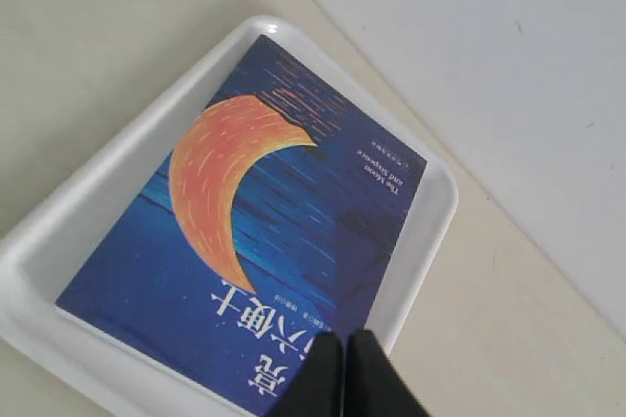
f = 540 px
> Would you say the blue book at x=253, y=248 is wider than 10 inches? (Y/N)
N
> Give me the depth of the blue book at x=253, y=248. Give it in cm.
30.6 centimeters
